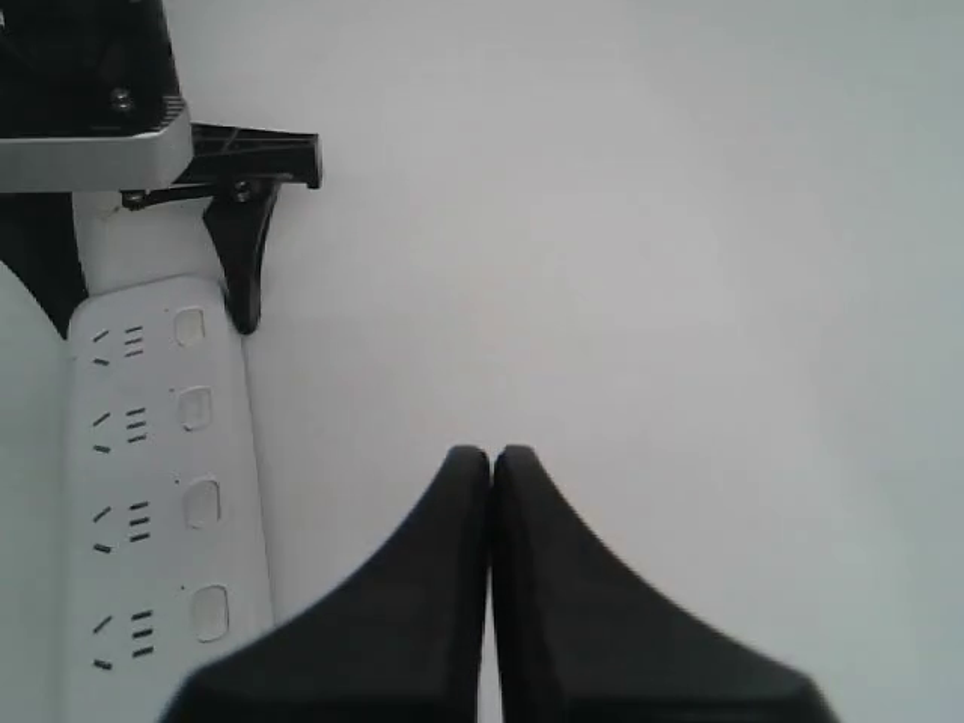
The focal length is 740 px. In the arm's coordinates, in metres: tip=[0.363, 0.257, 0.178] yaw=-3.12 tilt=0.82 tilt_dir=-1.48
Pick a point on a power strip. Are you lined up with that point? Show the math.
Power strip: pixel (149, 481)
Spot straight below the gripper: (505, 635)
Error right in the picture: about -0.142 m
Error up in the picture: about 0.055 m
Picture right, in the arm's axes = (cos(yaw), sin(yaw)) = (cos(-3.12), sin(-3.12)) = (-1.000, -0.022)
Picture up, in the arm's axes = (-sin(yaw), cos(yaw)) = (0.022, -1.000)
Move = error right * picture right + error up * picture up = -0.142 * (-1.000, -0.022) + 0.055 * (0.022, -1.000) = (0.143, -0.052) m
Target = tip + move = (0.363, 0.257) + (0.143, -0.052) = (0.506, 0.205) m
Length of the move = sqrt(0.143^2 + (-0.052)^2) = 0.152 m
Lined up (within 0.02 m)? 0.152 >= 0.02, so no
